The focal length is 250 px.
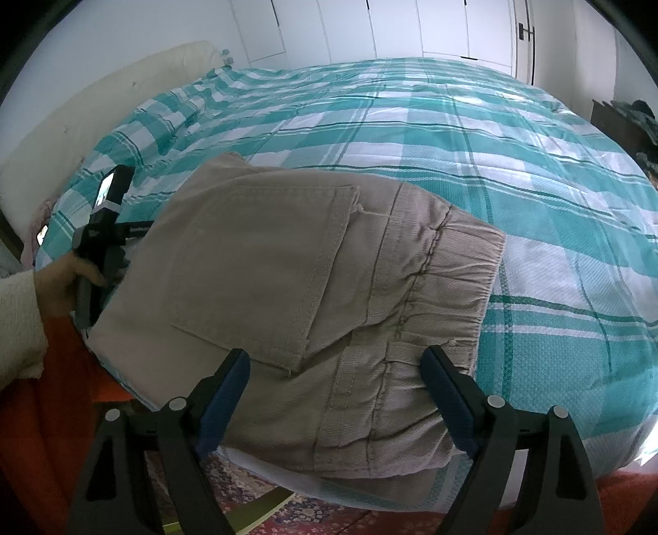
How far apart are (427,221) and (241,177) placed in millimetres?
149

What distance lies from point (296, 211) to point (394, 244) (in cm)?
6.8

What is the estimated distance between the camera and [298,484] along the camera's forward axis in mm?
98

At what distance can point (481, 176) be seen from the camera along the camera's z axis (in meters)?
0.237

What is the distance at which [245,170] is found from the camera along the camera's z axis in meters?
0.207

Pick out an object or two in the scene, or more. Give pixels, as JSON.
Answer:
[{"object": "patterned rug", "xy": [245, 497]}, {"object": "cream headboard", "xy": [81, 116]}]

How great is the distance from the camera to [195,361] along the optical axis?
12.6 centimetres

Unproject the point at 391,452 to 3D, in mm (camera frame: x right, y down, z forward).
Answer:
(25, 73, 87)

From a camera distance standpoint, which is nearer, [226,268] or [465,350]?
[465,350]

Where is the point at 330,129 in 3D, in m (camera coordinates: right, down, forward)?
(-0.003, -0.261, 0.380)

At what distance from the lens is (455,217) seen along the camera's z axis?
0.455 ft

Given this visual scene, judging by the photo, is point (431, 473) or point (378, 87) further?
point (378, 87)

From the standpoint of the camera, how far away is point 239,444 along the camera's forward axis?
0.102 m

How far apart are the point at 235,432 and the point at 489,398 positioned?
114 millimetres

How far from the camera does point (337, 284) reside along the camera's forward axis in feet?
0.438

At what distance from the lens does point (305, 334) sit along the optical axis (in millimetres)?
122

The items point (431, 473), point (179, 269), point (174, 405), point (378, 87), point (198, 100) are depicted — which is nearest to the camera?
point (174, 405)

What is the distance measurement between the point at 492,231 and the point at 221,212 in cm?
18.9
